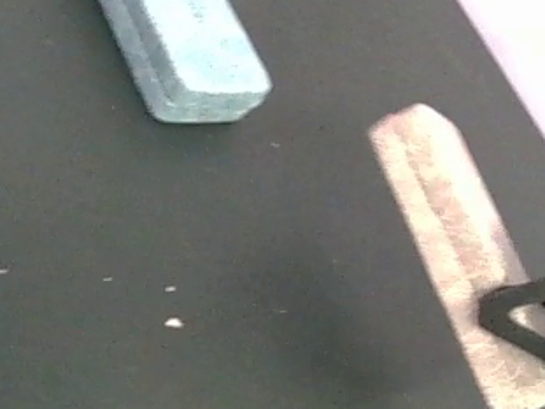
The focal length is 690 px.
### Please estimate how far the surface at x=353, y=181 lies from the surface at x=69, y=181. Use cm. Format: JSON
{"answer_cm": 20.0}

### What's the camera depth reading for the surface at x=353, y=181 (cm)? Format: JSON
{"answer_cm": 46.2}

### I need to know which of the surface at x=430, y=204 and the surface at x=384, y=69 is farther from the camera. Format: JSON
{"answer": "surface at x=384, y=69"}

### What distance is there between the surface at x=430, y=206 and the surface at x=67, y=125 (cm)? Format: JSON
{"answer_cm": 18.5}

